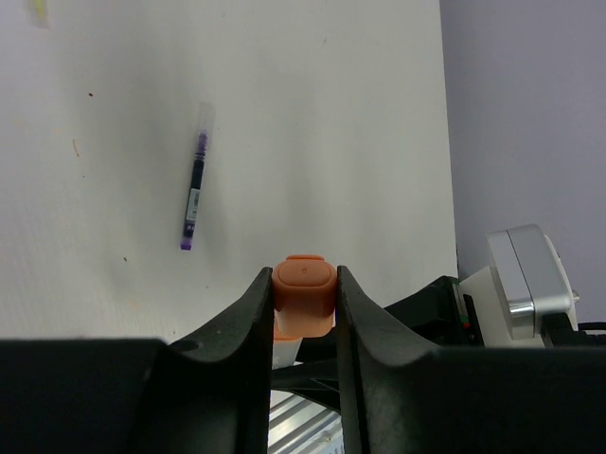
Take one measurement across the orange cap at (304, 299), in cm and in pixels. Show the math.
Actual size ~ 3.3 cm
Endpoints: (304, 255), (304, 338)
Size in the image = 338 - 255 = 83 px
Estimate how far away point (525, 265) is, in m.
0.159
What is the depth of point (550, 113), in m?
0.594
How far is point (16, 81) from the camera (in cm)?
26.6
